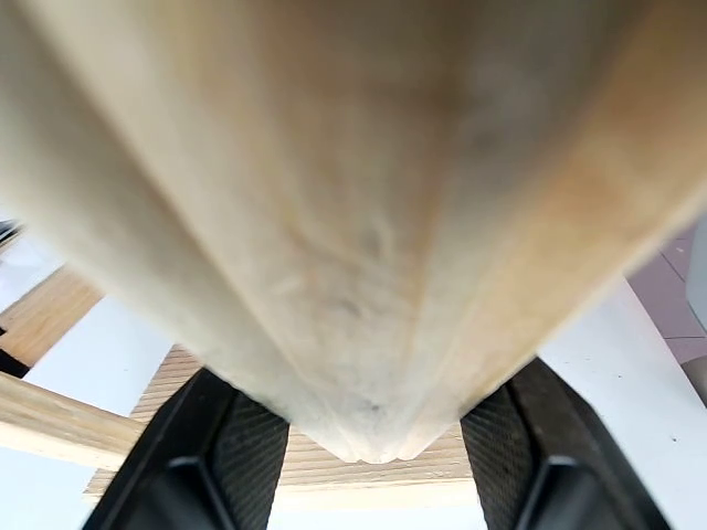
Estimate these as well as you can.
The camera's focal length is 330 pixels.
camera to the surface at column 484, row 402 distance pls about 0.068 m
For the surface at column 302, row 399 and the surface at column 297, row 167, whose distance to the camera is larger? the surface at column 302, row 399
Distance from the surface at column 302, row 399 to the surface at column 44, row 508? about 0.300 m
